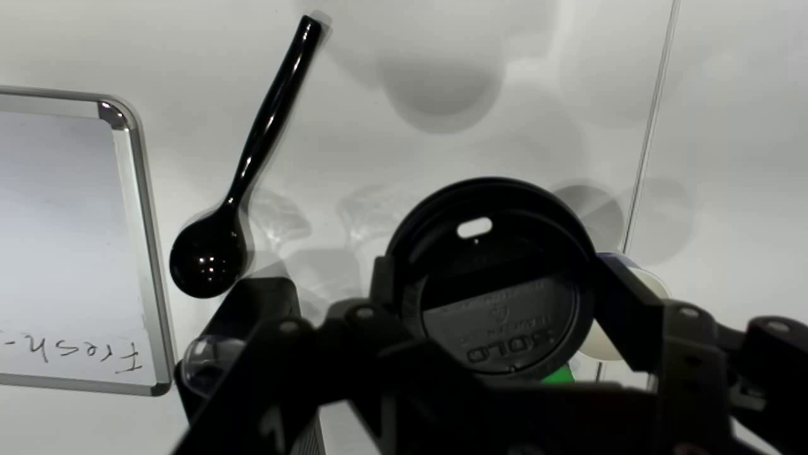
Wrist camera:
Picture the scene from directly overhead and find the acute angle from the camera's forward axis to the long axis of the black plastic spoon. about 31 deg
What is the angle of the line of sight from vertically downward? about 23 deg
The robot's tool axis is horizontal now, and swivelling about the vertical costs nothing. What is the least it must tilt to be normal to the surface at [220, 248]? about 73 deg
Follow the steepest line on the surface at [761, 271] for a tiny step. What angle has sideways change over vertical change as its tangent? about 90 deg
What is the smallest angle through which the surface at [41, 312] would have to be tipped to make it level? about 1 deg
